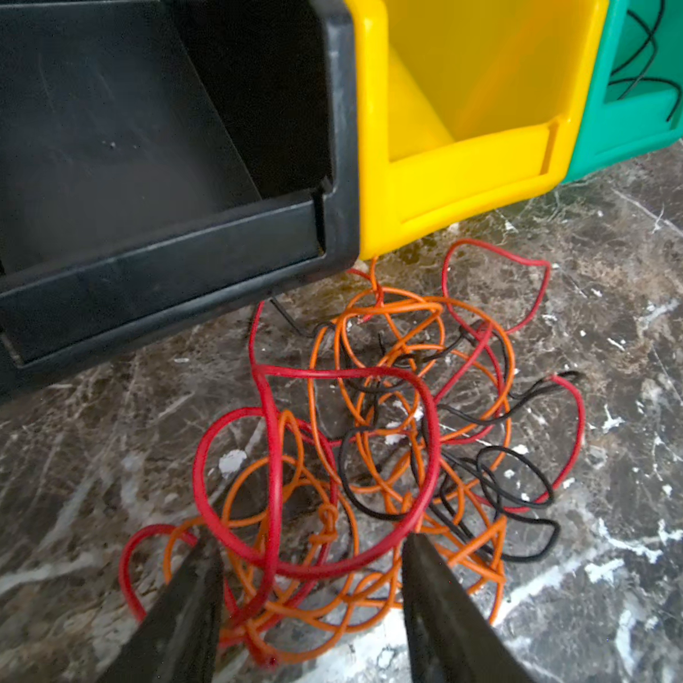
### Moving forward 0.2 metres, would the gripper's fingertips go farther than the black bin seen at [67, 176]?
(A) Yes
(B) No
A

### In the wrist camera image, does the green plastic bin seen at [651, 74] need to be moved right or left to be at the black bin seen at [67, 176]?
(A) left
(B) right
A

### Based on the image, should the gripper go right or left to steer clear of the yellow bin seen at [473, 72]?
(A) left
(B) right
A

